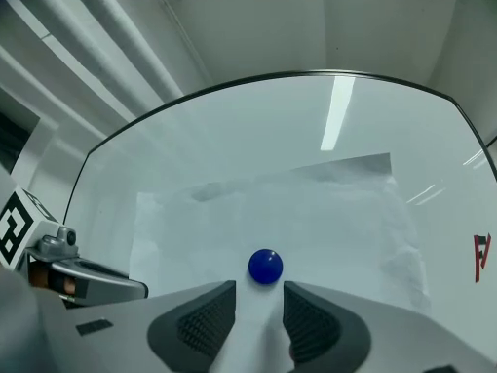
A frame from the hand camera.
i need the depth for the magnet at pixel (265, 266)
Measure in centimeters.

It's roughly 11.3 centimeters from the lens.

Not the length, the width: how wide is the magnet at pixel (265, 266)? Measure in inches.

Looks like 1.1 inches.

